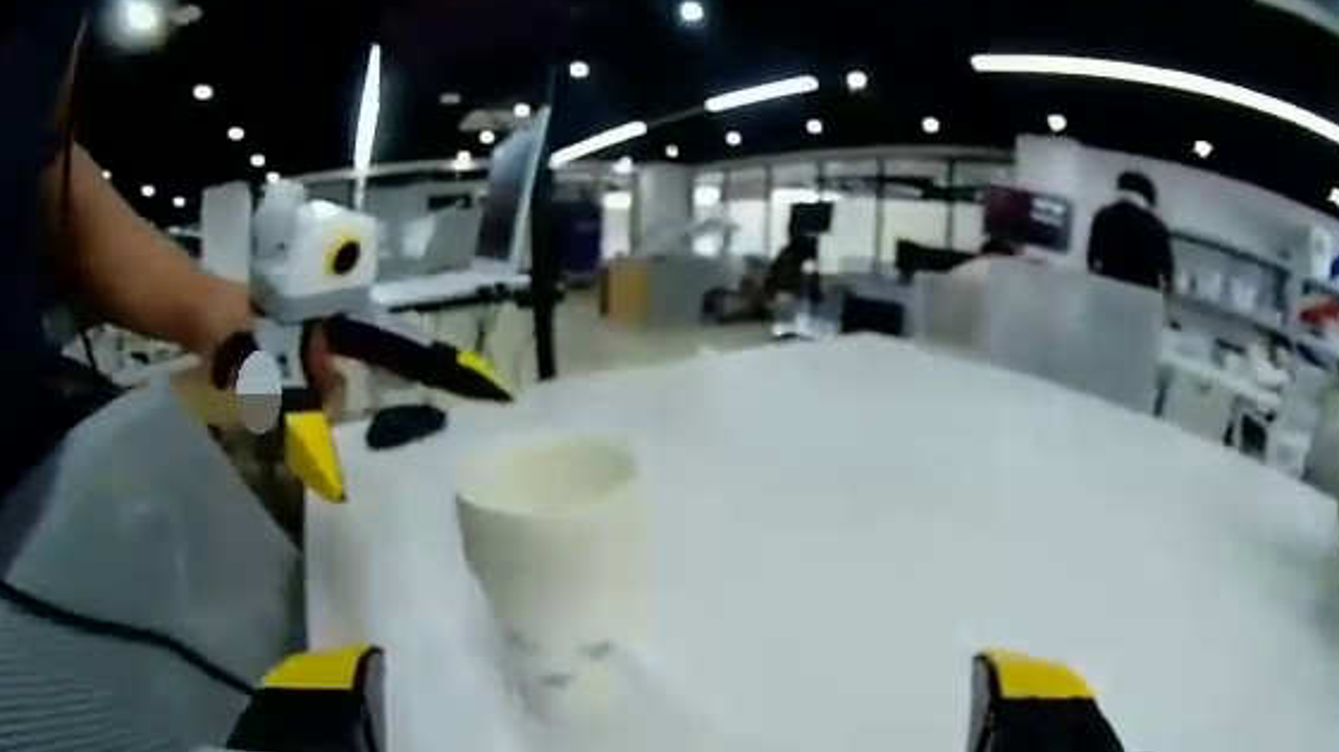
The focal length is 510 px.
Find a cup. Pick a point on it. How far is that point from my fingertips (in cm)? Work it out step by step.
Where the fingertips would meet: pixel (712, 640), depth ≈ 12.8 cm
Cup: pixel (554, 562), depth ≈ 15.7 cm
Forward = object depth − fingertip depth = 15.7 − 12.8 = 2.9 cm
Right of the fingertips ≈ -4.9 cm
Down from the fingertips ≈ -1.4 cm
Straight-line distance = √(forward² + right² + down²) = √(2.9² + (-4.9)² + (-1.4)²) = 5.9 cm
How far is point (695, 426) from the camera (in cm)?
55.4
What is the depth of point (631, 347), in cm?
457.5
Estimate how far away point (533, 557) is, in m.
0.156
